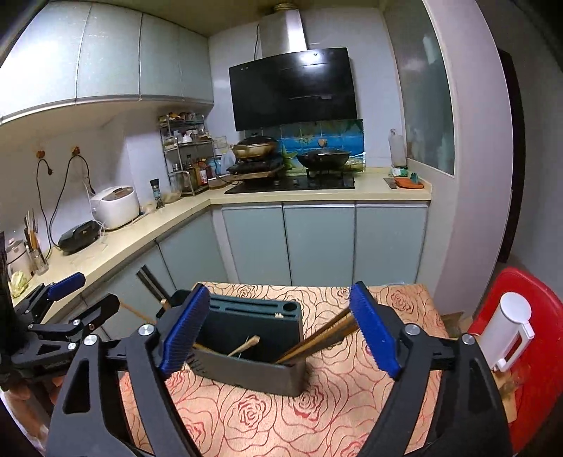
Q1. distance the spot at (310, 60) and the spot at (177, 319)
a) 152.6 cm
b) 68.5 cm
c) 102.2 cm
A1. a

Q2. Can you tell if the spot at (310, 60) is closer to the camera than the spot at (260, 315)?
a) No
b) Yes
A2. a

Q3. The spot at (342, 276) — depth?
a) 176.3 cm
b) 116.4 cm
A3. b

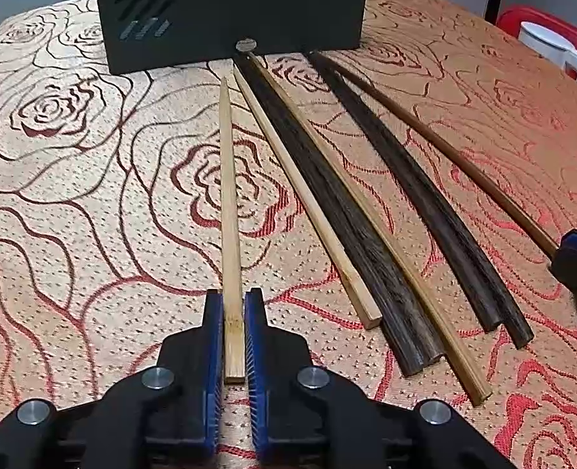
Q4. distance the spot at (403, 49) and the spot at (326, 58)
a) 9.2 cm
b) 15.9 cm
c) 27.3 cm
A4. a

Q5. Can you tell if the spot at (403, 49) is closer to the camera than the spot at (181, 202)?
a) No
b) Yes
A5. a

Q6. The spot at (36, 284) — depth?
a) 6.4 cm
b) 3.1 cm
c) 13.0 cm
A6. c

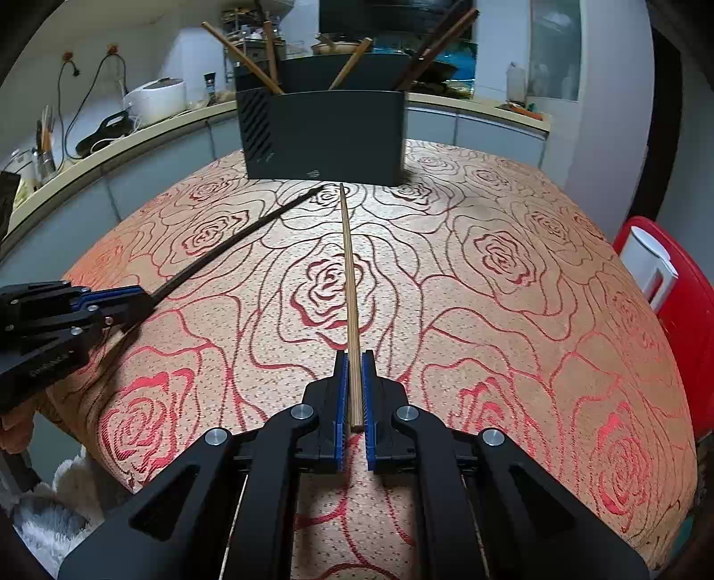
Q7. distance the spot at (485, 184) and the spot at (457, 194)
a) 7.7 cm
b) 15.2 cm
A7. a

Q8. Can you tell if the spot at (457, 194) is closer to the camera than the spot at (440, 158)?
a) Yes
b) No
A8. a

Q9. The spot at (564, 401) — depth?
a) 4.3 cm
b) 6.8 cm
c) 10.8 cm
A9. c

